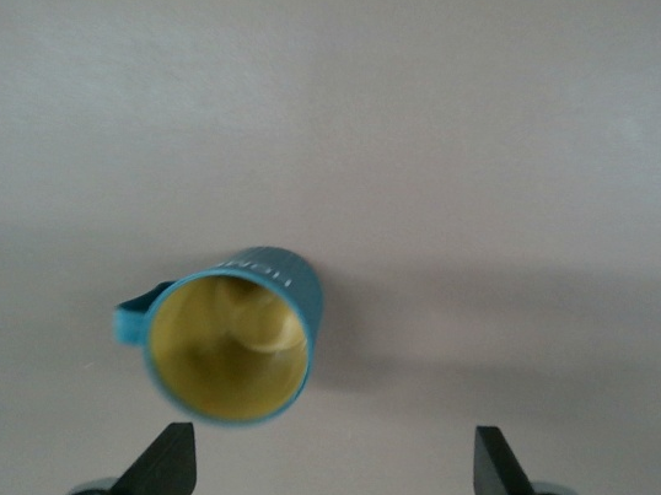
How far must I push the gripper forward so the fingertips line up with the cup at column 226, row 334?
16.1 centimeters.
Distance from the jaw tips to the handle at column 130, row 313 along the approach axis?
9.0 centimeters.
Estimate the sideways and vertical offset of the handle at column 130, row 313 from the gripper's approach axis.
11.5 centimeters left, 2.3 centimeters up.
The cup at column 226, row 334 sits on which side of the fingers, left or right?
Left.
